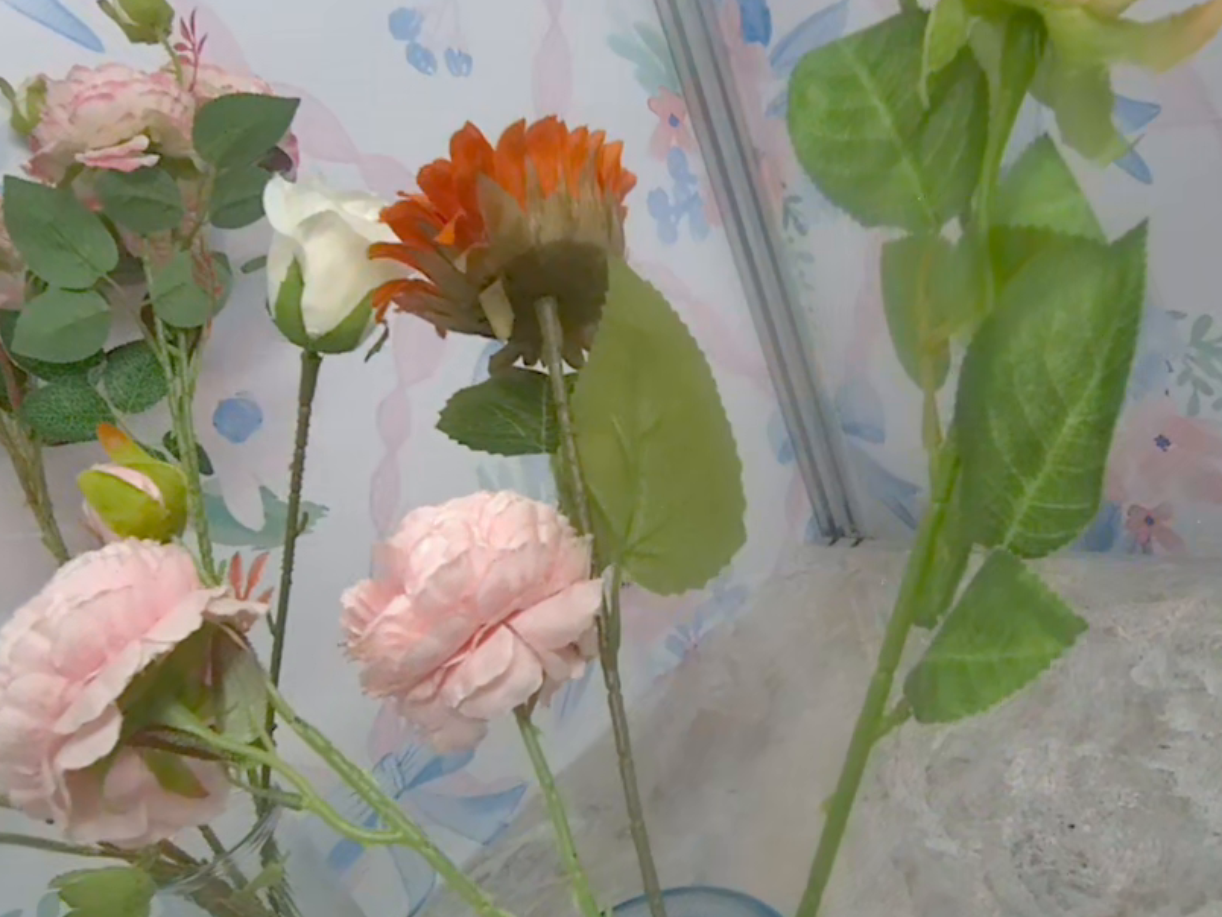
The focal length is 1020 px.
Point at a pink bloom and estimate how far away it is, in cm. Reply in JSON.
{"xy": [470, 622], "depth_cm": 28.1}
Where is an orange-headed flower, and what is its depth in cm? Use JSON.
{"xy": [509, 222], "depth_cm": 31.4}
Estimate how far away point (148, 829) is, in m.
0.28
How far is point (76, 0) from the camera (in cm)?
58.3
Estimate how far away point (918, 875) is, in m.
0.59
